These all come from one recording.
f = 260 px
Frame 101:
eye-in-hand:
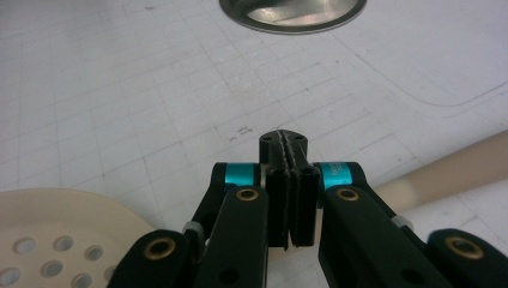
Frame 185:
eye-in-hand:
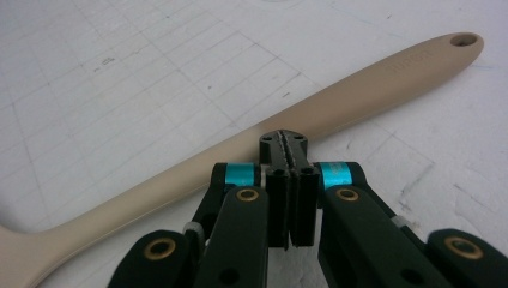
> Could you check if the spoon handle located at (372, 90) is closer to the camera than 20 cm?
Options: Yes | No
Yes
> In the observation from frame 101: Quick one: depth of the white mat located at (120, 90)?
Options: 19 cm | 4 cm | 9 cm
19 cm
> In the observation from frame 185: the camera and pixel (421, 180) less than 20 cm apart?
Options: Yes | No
Yes
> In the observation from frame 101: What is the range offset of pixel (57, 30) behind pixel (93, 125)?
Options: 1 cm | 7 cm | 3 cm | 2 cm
7 cm
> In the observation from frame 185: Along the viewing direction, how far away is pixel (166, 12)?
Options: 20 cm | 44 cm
20 cm
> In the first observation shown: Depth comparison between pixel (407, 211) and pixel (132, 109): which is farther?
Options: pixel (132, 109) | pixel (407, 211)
pixel (132, 109)
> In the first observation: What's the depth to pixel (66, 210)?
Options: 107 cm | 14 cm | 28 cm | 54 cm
14 cm
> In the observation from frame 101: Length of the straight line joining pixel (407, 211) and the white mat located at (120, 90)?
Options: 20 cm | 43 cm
20 cm
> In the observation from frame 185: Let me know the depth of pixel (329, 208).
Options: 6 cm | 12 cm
6 cm
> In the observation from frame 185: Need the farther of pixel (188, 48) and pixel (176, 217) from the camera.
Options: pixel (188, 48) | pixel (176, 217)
pixel (188, 48)
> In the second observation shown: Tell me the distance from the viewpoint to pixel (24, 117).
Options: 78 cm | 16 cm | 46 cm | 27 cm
16 cm
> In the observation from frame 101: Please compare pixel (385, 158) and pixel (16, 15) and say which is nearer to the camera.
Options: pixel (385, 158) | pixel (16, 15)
pixel (385, 158)
